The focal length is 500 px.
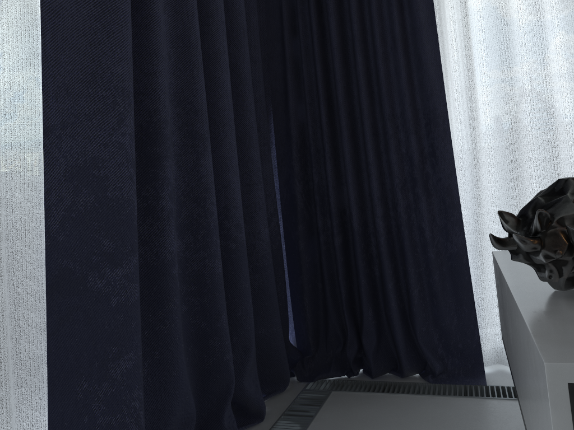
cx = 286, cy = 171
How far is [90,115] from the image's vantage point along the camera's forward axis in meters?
1.01

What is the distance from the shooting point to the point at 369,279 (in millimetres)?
1846

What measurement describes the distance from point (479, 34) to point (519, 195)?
63cm

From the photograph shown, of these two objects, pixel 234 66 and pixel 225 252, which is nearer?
pixel 225 252

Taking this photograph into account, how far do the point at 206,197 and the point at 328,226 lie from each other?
73 cm

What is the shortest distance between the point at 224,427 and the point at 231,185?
2.18 feet

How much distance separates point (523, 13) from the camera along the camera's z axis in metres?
1.82

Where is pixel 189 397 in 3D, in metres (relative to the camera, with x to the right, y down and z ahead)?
(-0.25, 0.57, 1.24)

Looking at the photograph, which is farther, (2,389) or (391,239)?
(391,239)

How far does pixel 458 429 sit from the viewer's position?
136 cm

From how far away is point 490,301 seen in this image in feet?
5.92

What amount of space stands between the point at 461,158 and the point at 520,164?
21cm

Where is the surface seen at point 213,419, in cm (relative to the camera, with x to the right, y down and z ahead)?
(-20, 66, 132)

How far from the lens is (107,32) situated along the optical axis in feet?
3.48

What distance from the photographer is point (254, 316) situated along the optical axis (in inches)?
65.9

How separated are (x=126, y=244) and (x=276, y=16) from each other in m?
1.31

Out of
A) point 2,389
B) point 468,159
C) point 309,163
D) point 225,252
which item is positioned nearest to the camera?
point 2,389

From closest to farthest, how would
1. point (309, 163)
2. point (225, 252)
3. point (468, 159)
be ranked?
1. point (225, 252)
2. point (468, 159)
3. point (309, 163)

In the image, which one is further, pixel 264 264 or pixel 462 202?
pixel 462 202

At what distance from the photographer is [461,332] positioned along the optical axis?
175 cm

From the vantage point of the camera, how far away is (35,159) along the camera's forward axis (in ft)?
2.94

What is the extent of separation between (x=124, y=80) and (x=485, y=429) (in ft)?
4.26

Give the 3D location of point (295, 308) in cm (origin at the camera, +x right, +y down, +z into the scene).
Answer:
(3, 55, 197)
